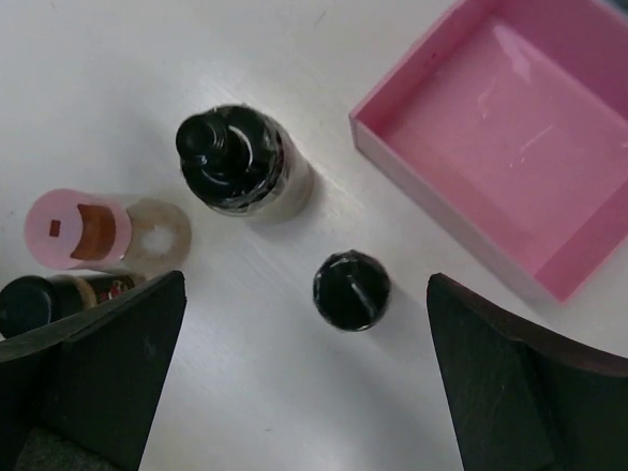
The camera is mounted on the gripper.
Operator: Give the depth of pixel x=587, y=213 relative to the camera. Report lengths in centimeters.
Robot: roughly 29.7 cm
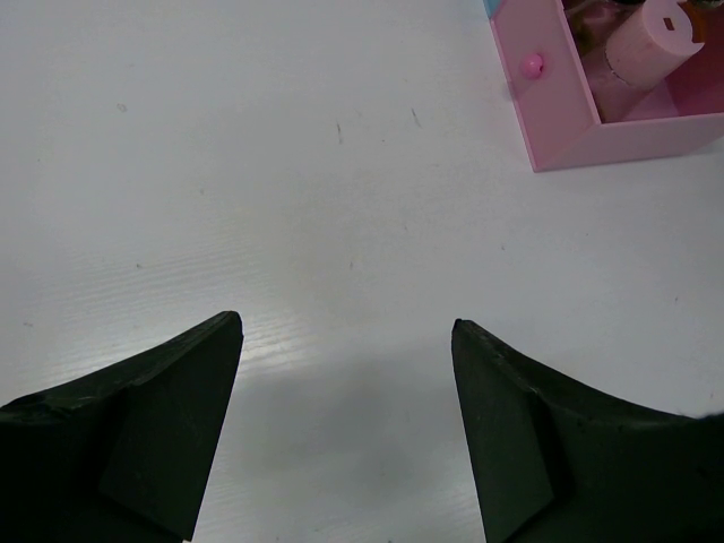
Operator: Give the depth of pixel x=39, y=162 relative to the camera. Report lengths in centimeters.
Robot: roughly 28.8 cm
